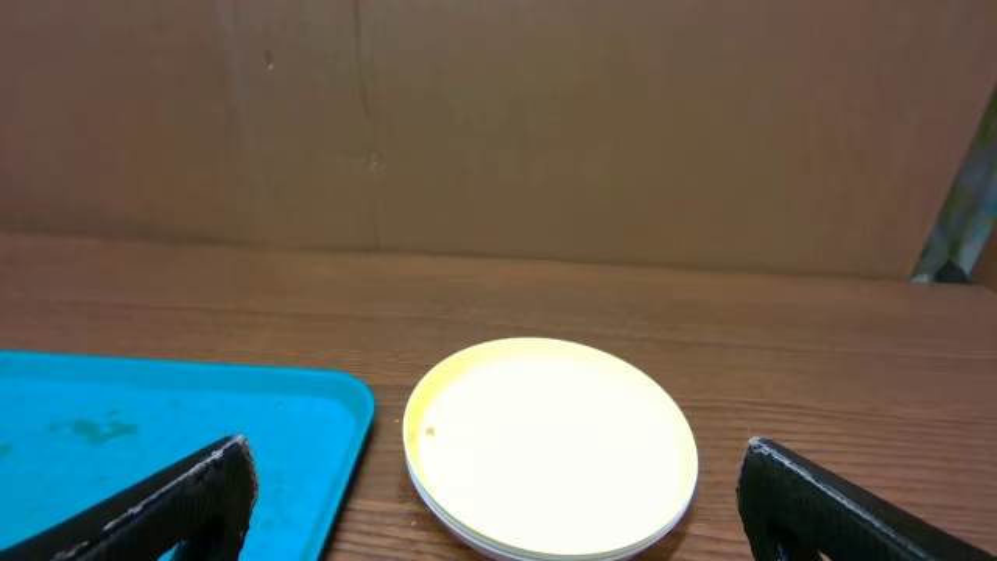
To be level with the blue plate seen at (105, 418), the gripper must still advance twenty-one centimetres.
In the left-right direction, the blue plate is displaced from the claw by twenty-eight centimetres to the left.
